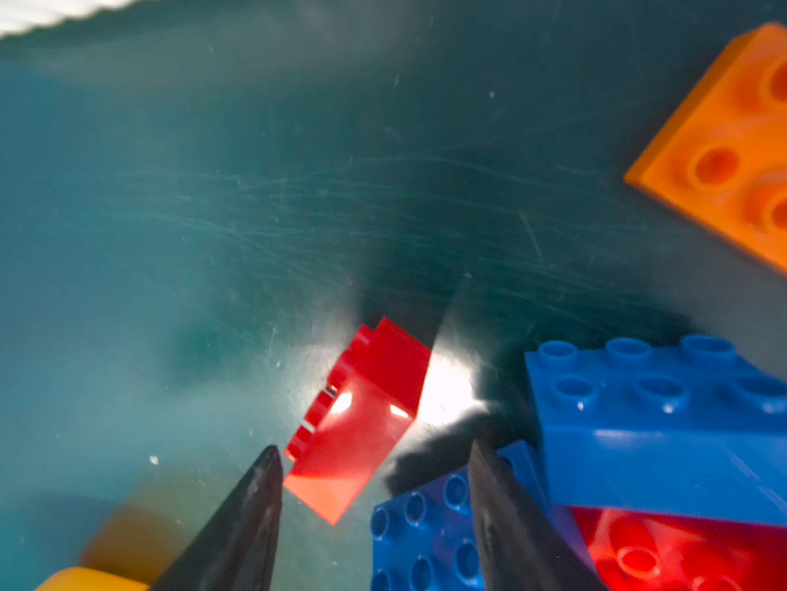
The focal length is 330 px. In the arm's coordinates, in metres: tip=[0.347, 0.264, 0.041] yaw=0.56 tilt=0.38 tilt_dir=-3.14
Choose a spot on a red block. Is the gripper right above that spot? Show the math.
Red block: pixel (358, 417)
Spot straight below the gripper: (364, 459)
Error right in the image ≈ -0.001 m
Error up in the image ≈ 0.015 m
Image right, in the arm's axes = (cos(yaw), sin(yaw)) = (cos(0.56), sin(0.56)) = (0.847, 0.531)
Image up, in the arm's axes = (-sin(yaw), cos(yaw)) = (-0.531, 0.847)
Move = error right * image right + error up * image up = -0.001 * (0.847, 0.531) + 0.015 * (-0.531, 0.847) = (-0.009, 0.012) m
Target = tip + move = (0.347, 0.264) + (-0.009, 0.012) = (0.338, 0.276) m
Distance to move = sqrt((-0.009)^2 + 0.012^2) = 0.015 m
Lined up (within 0.02 m)? 0.015 < 0.02, so yes
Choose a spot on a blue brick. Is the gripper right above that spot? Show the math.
Blue brick: pixel (673, 429)
Spot straight below the gripper: (364, 459)
Error right in the image ≈ 0.064 m
Error up in the image ≈ 0.028 m
Image right, in the arm's axes = (cos(yaw), sin(yaw)) = (cos(0.56), sin(0.56)) = (0.847, 0.531)
Image up, in the arm's axes = (-sin(yaw), cos(yaw)) = (-0.531, 0.847)
Move = error right * image right + error up * image up = 0.064 * (0.847, 0.531) + 0.028 * (-0.531, 0.847) = (0.039, 0.058) m
Target = tip + move = (0.347, 0.264) + (0.039, 0.058) = (0.386, 0.322) m
Distance to move = sqrt(0.039^2 + 0.058^2) = 0.070 m
Lined up (within 0.02 m)? 0.070 >= 0.02, so no
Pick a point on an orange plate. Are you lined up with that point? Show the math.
Orange plate: pixel (738, 161)
Spot straight below the gripper: (364, 459)
Error right in the image ≈ 0.073 m
Error up in the image ≈ 0.076 m
Image right, in the arm's axes = (cos(yaw), sin(yaw)) = (cos(0.56), sin(0.56)) = (0.847, 0.531)
Image up, in the arm's axes = (-sin(yaw), cos(yaw)) = (-0.531, 0.847)
Move = error right * image right + error up * image up = 0.073 * (0.847, 0.531) + 0.076 * (-0.531, 0.847) = (0.021, 0.103) m
Target = tip + move = (0.347, 0.264) + (0.021, 0.103) = (0.368, 0.367) m
Distance to move = sqrt(0.021^2 + 0.103^2) = 0.105 m
Lined up (within 0.02 m)? 0.105 >= 0.02, so no
